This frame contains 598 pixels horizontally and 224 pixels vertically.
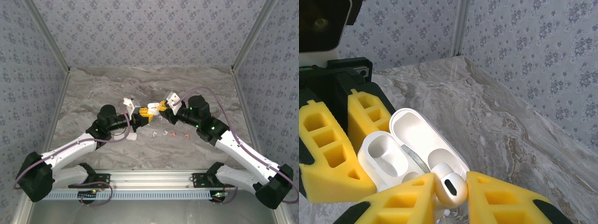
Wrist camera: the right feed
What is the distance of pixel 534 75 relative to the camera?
61.1cm

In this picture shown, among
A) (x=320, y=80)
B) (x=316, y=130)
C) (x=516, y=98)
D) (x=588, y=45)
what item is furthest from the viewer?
(x=516, y=98)

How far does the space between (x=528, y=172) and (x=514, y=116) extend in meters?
0.196

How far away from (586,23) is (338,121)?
0.583 metres

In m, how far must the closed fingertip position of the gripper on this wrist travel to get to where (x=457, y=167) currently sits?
0.011

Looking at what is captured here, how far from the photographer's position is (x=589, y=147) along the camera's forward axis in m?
0.529

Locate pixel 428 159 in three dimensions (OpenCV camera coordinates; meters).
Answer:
(-0.012, 0.027, 0.102)

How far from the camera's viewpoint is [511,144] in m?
0.497

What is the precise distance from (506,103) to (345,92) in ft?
1.876

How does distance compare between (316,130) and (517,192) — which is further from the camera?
(316,130)

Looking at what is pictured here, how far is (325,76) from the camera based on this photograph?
12.4 centimetres

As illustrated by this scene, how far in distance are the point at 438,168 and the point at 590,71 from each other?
559mm

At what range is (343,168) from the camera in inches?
3.80

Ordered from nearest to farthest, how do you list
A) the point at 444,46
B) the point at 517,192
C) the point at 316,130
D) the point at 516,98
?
the point at 517,192 → the point at 316,130 → the point at 516,98 → the point at 444,46

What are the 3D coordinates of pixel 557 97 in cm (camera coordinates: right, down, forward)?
(33.9, -4.7, 56.9)

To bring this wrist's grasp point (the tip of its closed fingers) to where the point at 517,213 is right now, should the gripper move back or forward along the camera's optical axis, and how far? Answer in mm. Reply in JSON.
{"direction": "back", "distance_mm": 35}

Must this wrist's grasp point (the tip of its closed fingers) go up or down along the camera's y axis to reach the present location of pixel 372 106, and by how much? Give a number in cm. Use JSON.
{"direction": "up", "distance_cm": 3.9}

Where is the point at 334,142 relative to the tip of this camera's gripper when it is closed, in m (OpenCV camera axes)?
(-0.065, -0.018, 0.008)

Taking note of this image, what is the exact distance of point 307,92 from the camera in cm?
11.0

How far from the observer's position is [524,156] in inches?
18.54

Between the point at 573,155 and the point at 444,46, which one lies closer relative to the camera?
the point at 573,155

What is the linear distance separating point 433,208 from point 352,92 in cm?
9.3

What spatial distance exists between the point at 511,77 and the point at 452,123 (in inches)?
12.84

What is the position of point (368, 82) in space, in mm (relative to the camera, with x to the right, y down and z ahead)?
(-61, -22, 138)

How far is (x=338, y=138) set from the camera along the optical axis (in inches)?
4.10

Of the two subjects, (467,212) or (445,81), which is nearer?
(467,212)

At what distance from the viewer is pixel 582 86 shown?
503 millimetres
